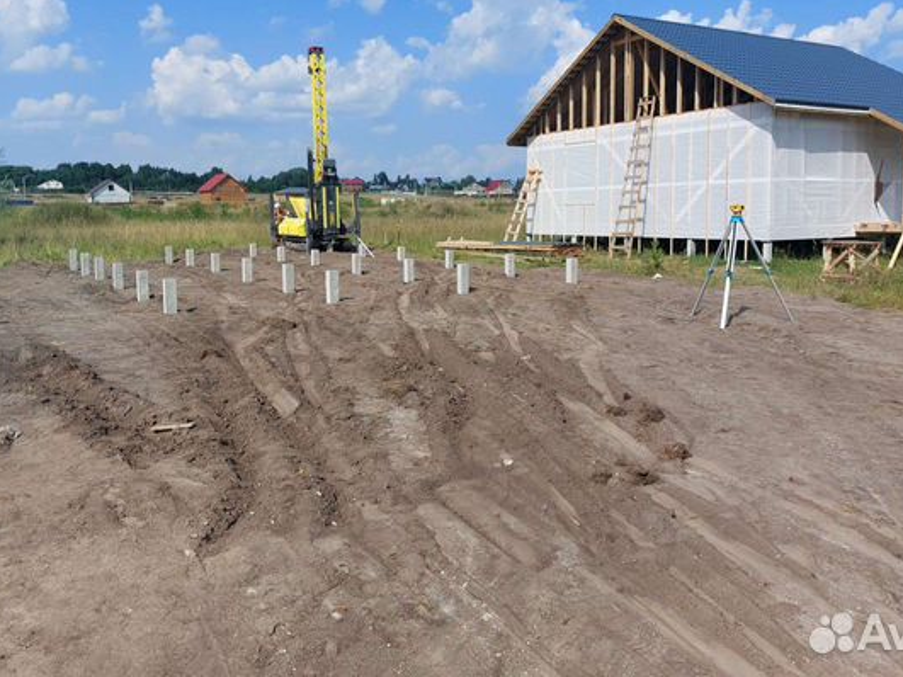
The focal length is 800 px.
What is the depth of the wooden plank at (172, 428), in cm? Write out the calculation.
Edges: (149, 429), (195, 426)
Physical size ≈ 39.7 cm
Size in the image = sqrt((195 - 149)^2 + (429 - 426)^2) = 46 px
Distance from the camera = focal length * physical size / size in the image = 800 * 39.7 / 46 = 690.4 cm
